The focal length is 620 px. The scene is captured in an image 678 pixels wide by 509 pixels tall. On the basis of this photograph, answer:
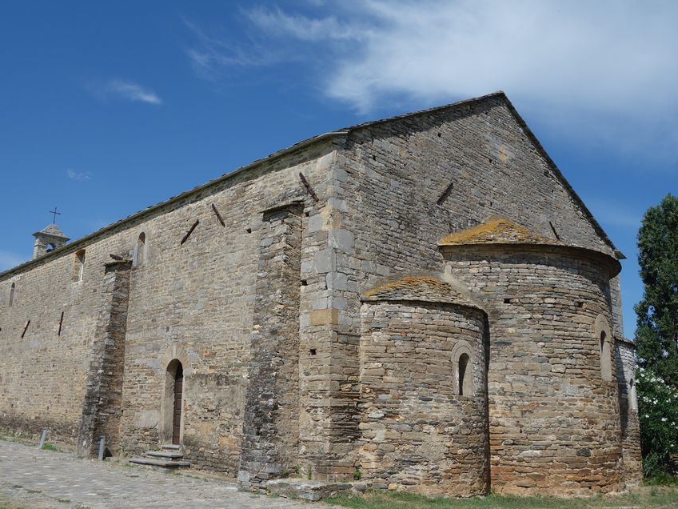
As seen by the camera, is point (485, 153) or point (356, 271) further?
point (485, 153)

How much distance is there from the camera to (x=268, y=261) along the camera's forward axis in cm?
1336

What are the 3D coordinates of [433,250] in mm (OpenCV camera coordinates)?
(2167, -103, 14392)

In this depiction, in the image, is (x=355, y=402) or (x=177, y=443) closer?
(x=355, y=402)

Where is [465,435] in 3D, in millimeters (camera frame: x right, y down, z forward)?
(2441, 3494, 12199)

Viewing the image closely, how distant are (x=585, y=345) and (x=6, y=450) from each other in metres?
16.7

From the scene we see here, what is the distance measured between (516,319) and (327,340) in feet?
13.8

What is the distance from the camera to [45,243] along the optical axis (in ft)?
106

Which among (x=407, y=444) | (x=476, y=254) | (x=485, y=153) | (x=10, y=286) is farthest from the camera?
(x=10, y=286)

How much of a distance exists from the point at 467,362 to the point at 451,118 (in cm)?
662

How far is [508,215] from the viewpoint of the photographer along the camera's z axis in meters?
17.1

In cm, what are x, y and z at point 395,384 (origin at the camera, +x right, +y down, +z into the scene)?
(108, 249, 1204)

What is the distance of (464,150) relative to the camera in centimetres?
1624

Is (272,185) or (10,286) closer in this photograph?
(272,185)

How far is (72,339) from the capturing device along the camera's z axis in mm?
21384

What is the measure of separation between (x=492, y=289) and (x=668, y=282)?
801 inches

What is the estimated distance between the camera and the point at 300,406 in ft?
40.5

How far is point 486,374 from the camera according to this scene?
13.2 meters

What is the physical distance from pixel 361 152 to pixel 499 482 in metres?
7.38

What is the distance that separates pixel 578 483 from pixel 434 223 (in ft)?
20.3

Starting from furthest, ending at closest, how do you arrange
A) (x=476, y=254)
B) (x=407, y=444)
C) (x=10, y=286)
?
(x=10, y=286) → (x=476, y=254) → (x=407, y=444)

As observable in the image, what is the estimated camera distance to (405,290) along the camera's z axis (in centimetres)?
1259

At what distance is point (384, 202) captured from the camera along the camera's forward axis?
1374 cm
